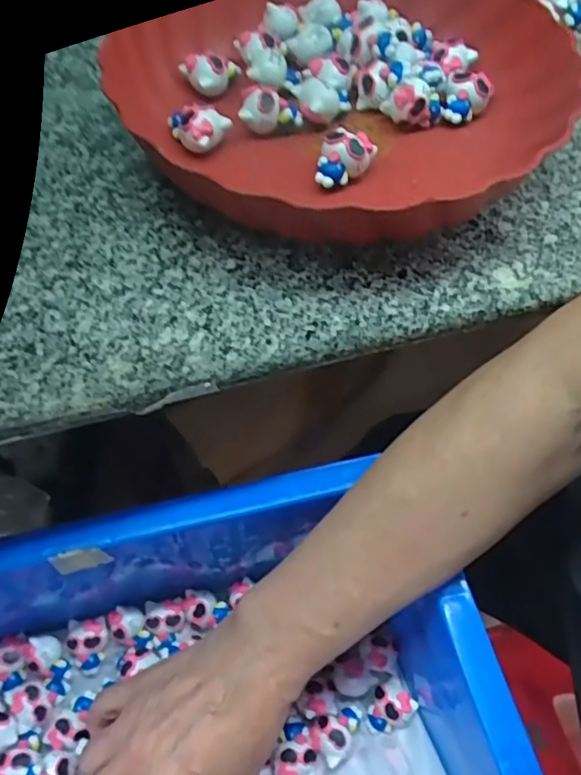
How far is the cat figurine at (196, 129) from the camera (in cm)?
32.4
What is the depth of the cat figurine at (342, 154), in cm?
31.3
